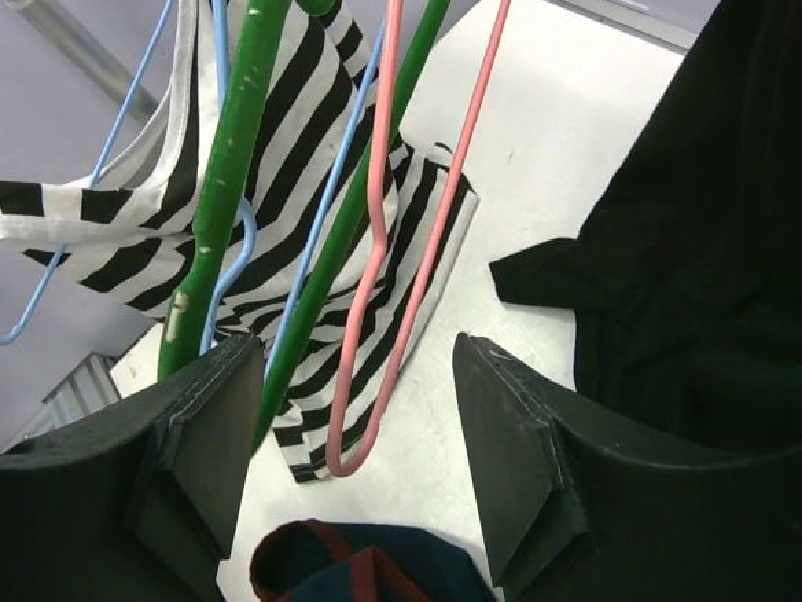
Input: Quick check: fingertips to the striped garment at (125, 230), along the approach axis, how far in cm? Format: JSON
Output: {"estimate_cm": 14.2}
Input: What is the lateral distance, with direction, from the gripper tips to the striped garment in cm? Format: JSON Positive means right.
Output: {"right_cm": -13.6}
